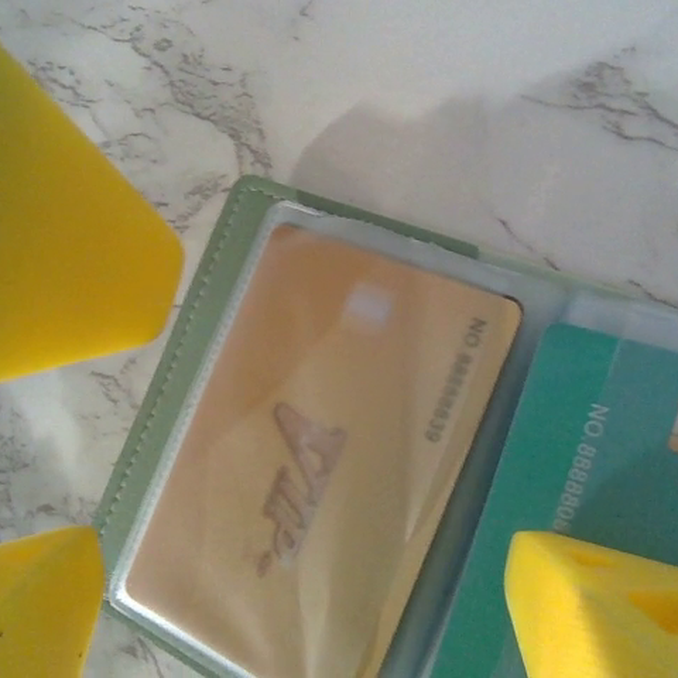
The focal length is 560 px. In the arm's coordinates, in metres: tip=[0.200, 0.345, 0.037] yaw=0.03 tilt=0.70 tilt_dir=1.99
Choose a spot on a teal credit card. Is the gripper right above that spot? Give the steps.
Teal credit card: pixel (629, 452)
Spot straight below the gripper: (326, 547)
Offset right in the image ≈ 0.053 m
Offset up in the image ≈ 0.017 m
Image right, in the arm's axes = (cos(yaw), sin(yaw)) = (cos(0.03), sin(0.03)) = (1.000, 0.030)
Image up, in the arm's axes = (-sin(yaw), cos(yaw)) = (-0.030, 1.000)
Move = offset right × image right + offset up × image up = 0.053 × (1.000, 0.030) + 0.017 × (-0.030, 1.000) = (0.052, 0.019) m
New position = tip + move = (0.200, 0.345) + (0.052, 0.019) = (0.252, 0.364) m
Distance to move = √(0.052² + 0.019²) = 0.055 m
Lined up (within 0.02 m)? 0.055 ≥ 0.02, so no
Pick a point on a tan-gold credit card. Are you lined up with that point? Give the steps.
Tan-gold credit card: pixel (343, 399)
Spot straight below the gripper: (326, 547)
Offset right in the image ≈ 0.004 m
Offset up in the image ≈ 0.028 m
Image right, in the arm's axes = (cos(yaw), sin(yaw)) = (cos(0.03), sin(0.03)) = (1.000, 0.030)
Image up, in the arm's axes = (-sin(yaw), cos(yaw)) = (-0.030, 1.000)
Move = offset right × image right + offset up × image up = 0.004 × (1.000, 0.030) + 0.028 × (-0.030, 1.000) = (0.003, 0.028) m
New position = tip + move = (0.200, 0.345) + (0.003, 0.028) = (0.203, 0.373) m
Distance to move = √(0.003² + 0.028²) = 0.028 m
Lined up (within 0.02 m)? 0.028 ≥ 0.02, so no
